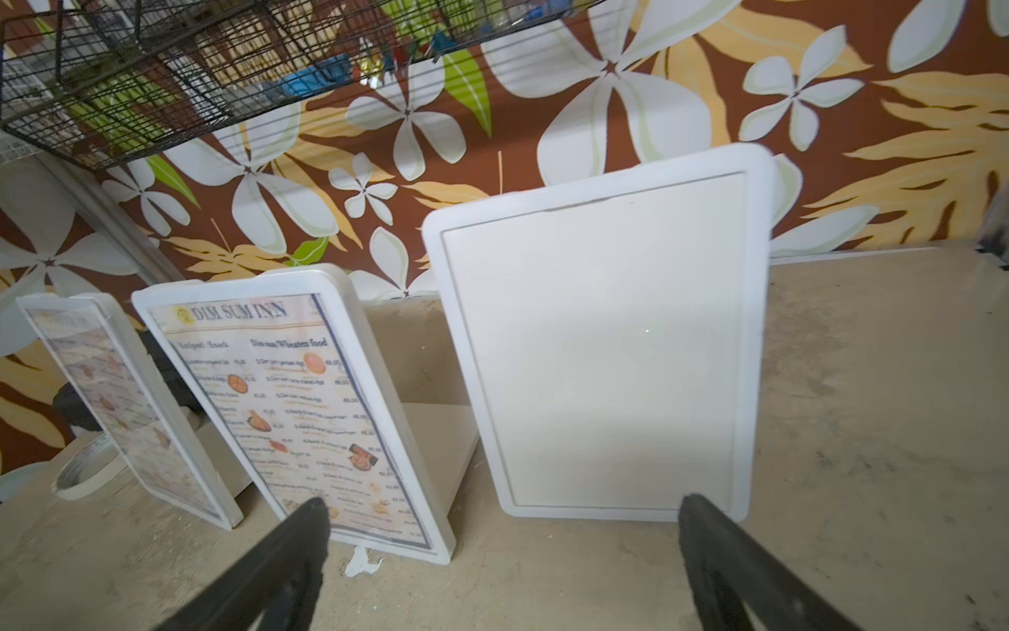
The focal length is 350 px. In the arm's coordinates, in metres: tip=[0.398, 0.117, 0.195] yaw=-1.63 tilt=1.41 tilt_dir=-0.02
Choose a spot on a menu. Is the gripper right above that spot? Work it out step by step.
Menu: pixel (257, 349)
Spot straight below the gripper: below the image
Gap right in the image ≈ -0.156 m
Gap up in the image ≈ 0.114 m
Image right, in the arm's axes = (cos(yaw), sin(yaw)) = (cos(-1.63), sin(-1.63)) = (-0.059, -0.998)
Image up, in the arm's axes = (-sin(yaw), cos(yaw)) = (0.998, -0.059)
Move = gap right · image right + gap up · image up = -0.156 · (-0.059, -0.998) + 0.114 · (0.998, -0.059) = (0.123, 0.149) m
New position = tip + move = (0.398, 0.117) + (0.123, 0.149) = (0.521, 0.266) m
Distance to move = √(0.123² + 0.149²) = 0.193 m
Lined up (within 0.02 m)? 0.193 ≥ 0.02, so no
